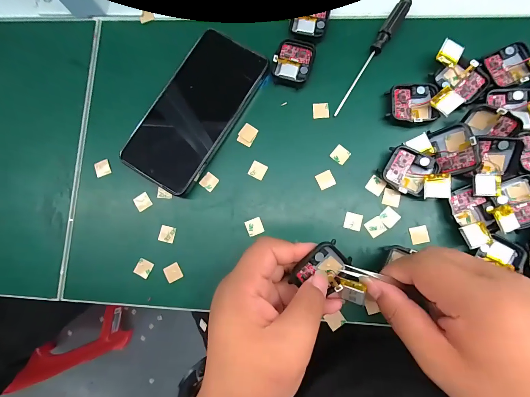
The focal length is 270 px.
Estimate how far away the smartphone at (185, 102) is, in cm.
26.3
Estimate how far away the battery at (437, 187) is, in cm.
23.1
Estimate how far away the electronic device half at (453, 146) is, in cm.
23.3
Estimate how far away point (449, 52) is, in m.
0.24
